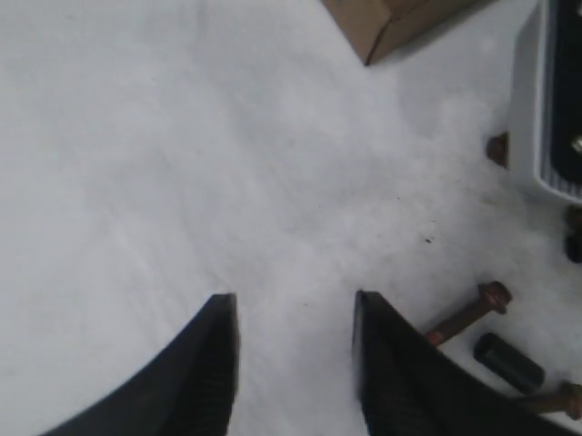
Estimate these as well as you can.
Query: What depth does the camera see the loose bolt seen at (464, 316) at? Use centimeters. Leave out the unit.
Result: 25.5
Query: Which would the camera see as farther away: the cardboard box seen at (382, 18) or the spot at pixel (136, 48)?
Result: spot at pixel (136, 48)
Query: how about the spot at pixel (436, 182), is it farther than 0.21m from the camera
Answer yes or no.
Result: Yes.
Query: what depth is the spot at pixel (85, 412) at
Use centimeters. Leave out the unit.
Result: 6.7
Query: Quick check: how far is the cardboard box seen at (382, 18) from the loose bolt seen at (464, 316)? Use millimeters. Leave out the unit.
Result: 170
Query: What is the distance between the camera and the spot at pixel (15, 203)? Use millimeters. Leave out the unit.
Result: 263
